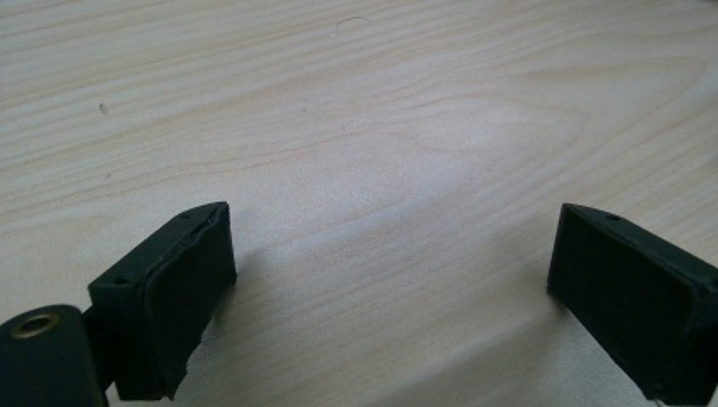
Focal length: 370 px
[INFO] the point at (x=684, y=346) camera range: 0.056 m
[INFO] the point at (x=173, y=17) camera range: 0.151 m
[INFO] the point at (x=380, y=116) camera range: 0.125 m
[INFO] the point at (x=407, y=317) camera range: 0.094 m
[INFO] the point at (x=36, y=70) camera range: 0.138 m
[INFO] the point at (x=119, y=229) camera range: 0.107 m
